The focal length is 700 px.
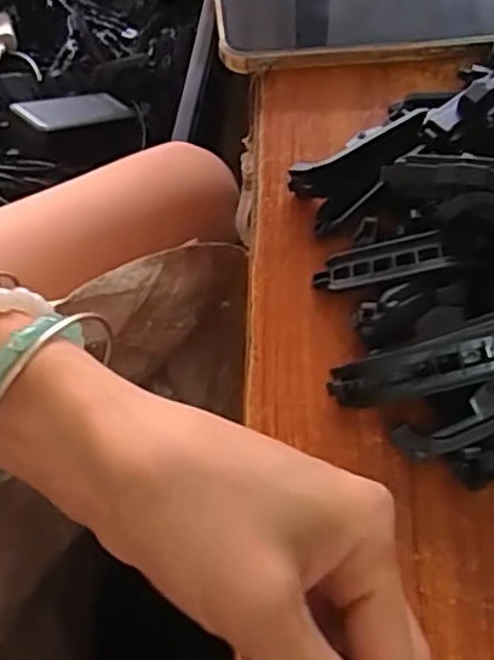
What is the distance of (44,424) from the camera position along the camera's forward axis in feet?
0.685

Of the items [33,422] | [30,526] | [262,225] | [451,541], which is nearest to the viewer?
[33,422]

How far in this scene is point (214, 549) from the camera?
0.584ft

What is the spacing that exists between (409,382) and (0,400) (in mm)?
144

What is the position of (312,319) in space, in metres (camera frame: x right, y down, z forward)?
(0.028, -0.005, 0.295)

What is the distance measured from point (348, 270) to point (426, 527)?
0.347 feet

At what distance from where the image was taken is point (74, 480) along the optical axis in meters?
0.206

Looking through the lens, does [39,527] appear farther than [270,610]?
Yes

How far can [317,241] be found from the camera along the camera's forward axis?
12.15 inches

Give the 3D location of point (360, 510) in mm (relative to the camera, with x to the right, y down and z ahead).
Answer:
(31, 49, 193)

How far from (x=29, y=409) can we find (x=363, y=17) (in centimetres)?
27.1

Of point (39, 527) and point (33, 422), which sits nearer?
point (33, 422)

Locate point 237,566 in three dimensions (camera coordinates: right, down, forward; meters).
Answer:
(-0.002, 0.057, 0.176)

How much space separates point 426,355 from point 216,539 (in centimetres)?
12.2

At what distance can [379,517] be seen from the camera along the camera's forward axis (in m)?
0.197

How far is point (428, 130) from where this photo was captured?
0.299 metres

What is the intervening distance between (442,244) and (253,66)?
14.3 cm

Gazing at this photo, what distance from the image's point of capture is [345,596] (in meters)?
0.194

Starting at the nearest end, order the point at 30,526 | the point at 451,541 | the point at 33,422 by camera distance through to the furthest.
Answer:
the point at 33,422
the point at 451,541
the point at 30,526

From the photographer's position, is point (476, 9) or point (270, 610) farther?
point (476, 9)

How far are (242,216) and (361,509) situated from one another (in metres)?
0.290

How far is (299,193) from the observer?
31.7 centimetres

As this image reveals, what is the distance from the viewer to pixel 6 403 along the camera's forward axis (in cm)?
21.6
